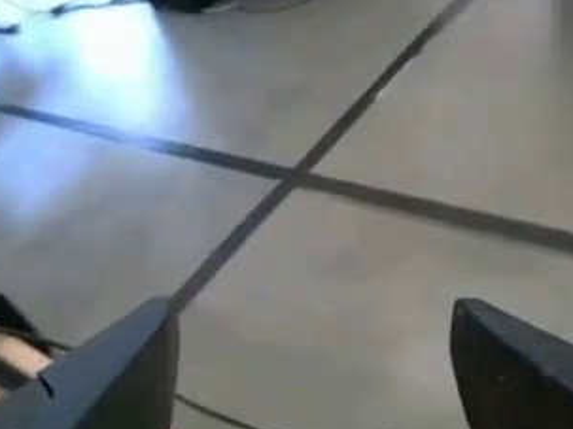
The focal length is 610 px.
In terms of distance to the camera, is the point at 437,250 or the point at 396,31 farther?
the point at 396,31

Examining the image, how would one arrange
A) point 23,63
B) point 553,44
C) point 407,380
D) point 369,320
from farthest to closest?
point 23,63 → point 553,44 → point 369,320 → point 407,380

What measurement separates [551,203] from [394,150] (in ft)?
1.801

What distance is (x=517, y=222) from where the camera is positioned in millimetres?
1678

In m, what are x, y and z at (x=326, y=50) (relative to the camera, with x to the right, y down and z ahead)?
(0.173, -0.721, 2.724)

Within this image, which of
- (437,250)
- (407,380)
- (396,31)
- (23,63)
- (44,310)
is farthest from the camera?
(23,63)

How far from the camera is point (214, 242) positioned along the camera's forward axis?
6.388 feet

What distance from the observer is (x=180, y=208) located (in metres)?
2.147

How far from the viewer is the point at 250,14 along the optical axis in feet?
10.706

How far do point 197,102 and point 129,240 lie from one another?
0.859 m

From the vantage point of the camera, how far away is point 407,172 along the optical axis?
1.957 metres

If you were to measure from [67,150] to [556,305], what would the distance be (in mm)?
2118

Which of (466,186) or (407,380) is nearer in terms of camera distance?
(407,380)

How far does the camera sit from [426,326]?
149.1 centimetres

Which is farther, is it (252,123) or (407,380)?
(252,123)

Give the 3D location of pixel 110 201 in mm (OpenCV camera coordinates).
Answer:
(-662, -50, 2304)

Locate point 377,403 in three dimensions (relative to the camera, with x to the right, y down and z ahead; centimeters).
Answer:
(20.1, 42.0, 136.3)

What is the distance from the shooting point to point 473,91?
7.184ft

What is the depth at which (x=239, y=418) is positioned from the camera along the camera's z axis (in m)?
1.424

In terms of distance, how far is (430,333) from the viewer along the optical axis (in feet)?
4.831

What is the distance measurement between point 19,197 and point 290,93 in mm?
1193

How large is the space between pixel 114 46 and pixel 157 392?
143.19 inches

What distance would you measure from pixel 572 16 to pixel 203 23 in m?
1.838
